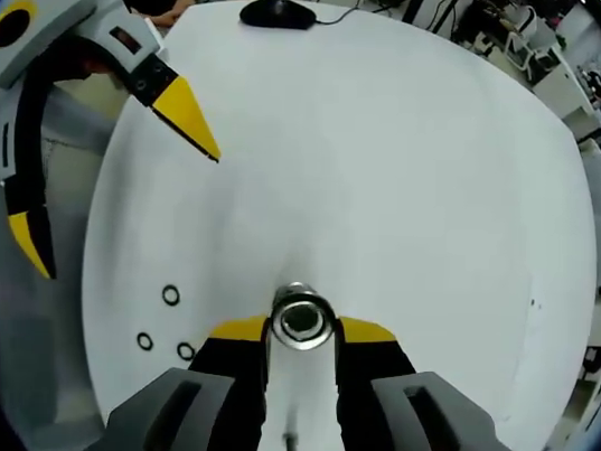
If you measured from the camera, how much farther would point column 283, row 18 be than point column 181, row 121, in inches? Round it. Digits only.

5

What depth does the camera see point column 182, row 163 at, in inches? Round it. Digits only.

8

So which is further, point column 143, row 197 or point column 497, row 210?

point column 497, row 210

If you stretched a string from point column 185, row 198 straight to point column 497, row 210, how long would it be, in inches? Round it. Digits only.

14

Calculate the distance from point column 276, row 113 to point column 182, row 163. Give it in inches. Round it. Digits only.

4

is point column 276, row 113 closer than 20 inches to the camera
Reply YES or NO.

YES

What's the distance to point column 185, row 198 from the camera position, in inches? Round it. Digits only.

8

